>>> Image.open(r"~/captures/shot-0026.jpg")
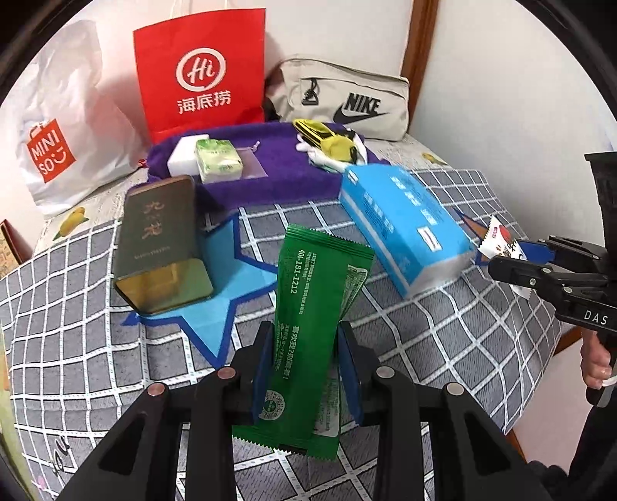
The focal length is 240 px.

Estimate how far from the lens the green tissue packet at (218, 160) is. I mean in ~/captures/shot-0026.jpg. Around 27.1 cm.
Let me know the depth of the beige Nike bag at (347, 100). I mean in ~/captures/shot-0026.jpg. Around 38.5 cm.
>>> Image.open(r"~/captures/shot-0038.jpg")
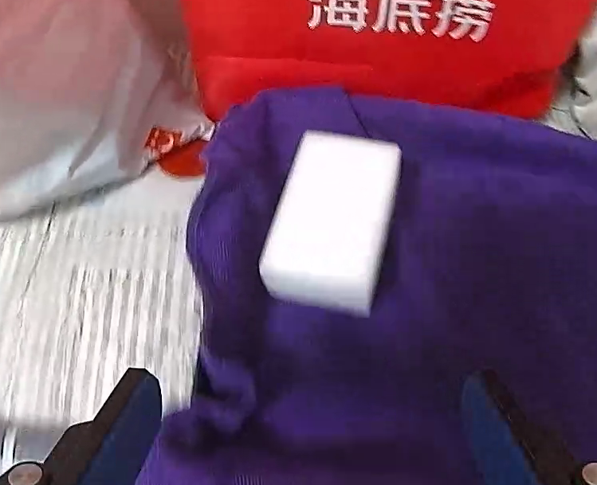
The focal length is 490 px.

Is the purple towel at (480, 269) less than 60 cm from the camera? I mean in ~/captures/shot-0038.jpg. Yes.
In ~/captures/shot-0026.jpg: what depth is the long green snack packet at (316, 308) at Around 12.0 cm.
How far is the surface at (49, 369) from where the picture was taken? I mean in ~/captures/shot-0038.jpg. Around 21.8 cm.
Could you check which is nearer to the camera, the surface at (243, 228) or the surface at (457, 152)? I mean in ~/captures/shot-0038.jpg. The surface at (243, 228).
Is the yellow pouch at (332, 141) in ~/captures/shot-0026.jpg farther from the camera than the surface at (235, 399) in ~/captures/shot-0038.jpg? Yes.
